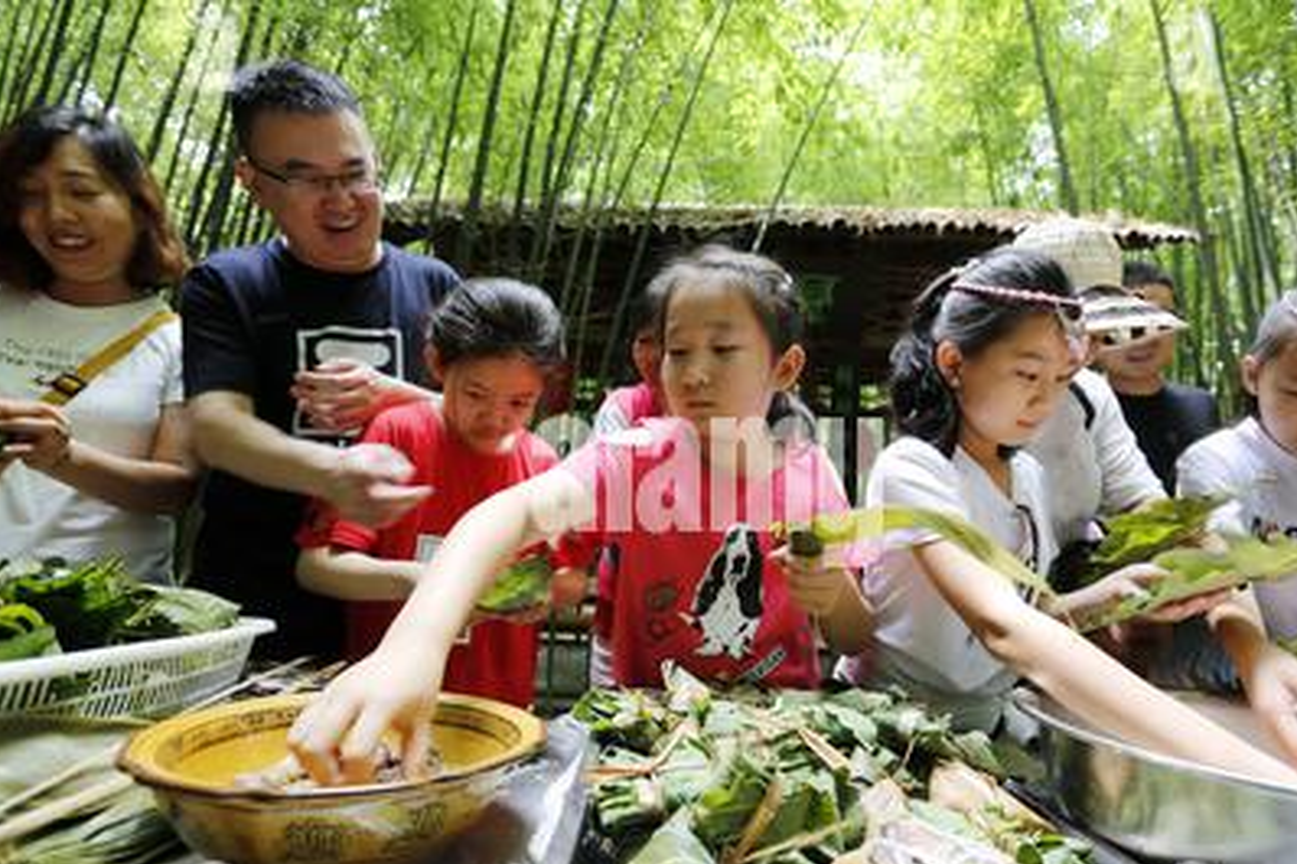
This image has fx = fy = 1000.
What's the range from the camera to the man's eyeglasses @ (x=324, y=180) in mm? Leave out the unit.
1035
How long is the man's eyeglasses @ (x=324, y=180), as best you can tell in mm? Leave out the unit.
132
